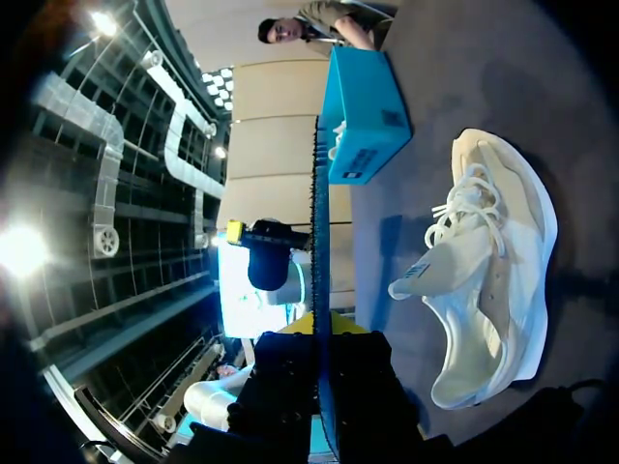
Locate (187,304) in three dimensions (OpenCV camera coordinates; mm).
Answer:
(-4391, 2169, 5245)

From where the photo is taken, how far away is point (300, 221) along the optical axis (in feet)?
6.548

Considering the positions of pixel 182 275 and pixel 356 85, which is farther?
pixel 182 275

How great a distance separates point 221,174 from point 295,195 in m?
5.943

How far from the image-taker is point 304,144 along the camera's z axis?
2.194 metres

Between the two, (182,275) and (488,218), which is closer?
(488,218)

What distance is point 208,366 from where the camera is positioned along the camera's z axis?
18.046 ft

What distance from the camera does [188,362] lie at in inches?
187.67

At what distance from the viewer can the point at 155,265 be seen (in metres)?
4.315

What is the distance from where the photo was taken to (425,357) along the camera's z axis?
32.8cm

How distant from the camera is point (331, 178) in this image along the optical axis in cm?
63.1

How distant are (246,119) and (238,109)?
185 millimetres

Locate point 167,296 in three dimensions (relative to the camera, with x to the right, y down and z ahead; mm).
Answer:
(-4790, 1803, 4739)

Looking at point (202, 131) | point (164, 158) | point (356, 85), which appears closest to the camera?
point (356, 85)

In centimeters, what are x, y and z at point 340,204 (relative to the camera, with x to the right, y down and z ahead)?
(18.2, -34.5, 207.9)

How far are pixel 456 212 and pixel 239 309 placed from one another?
1957 millimetres

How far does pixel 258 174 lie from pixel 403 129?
6.798 feet

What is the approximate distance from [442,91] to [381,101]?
0.152 metres

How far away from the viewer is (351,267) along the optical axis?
2116mm

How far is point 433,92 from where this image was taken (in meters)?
0.248

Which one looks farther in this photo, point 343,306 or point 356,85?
point 343,306

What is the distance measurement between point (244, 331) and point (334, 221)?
4.644 feet

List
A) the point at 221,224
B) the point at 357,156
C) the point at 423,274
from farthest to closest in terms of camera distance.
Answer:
the point at 221,224 → the point at 357,156 → the point at 423,274
